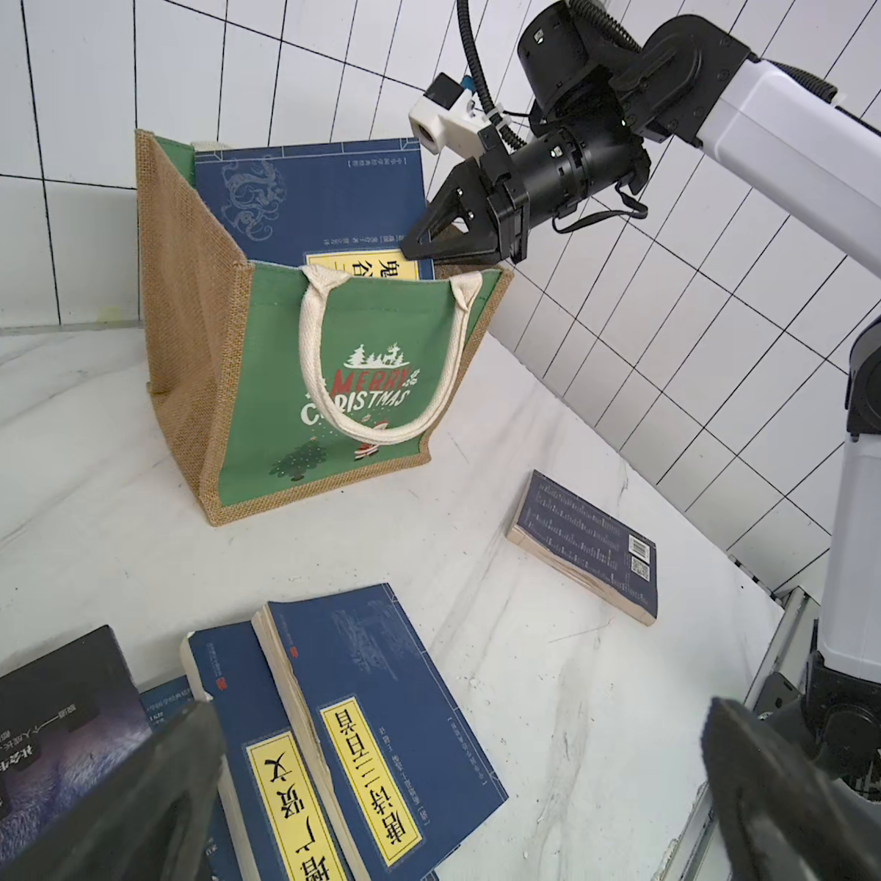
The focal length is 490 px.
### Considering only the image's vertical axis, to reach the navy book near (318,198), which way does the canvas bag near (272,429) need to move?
Up.

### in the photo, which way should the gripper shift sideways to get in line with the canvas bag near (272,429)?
Left.

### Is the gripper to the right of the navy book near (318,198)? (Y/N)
Y.

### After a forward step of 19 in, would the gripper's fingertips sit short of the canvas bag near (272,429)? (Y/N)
N.

